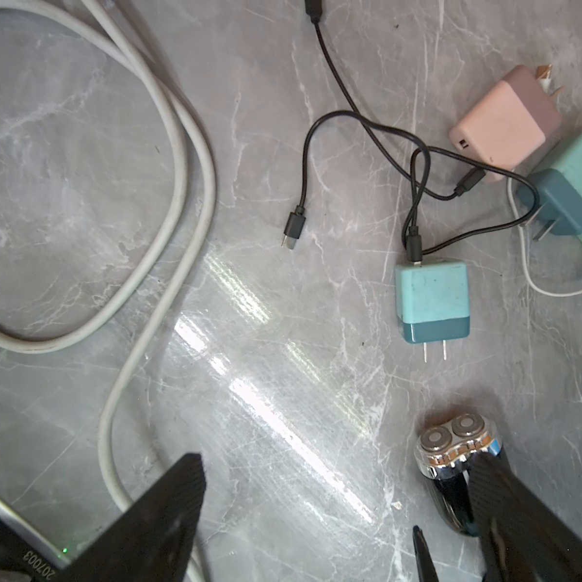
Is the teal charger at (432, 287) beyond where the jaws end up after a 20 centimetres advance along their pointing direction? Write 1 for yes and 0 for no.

0

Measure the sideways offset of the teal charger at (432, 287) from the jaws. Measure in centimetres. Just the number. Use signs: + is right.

5.6

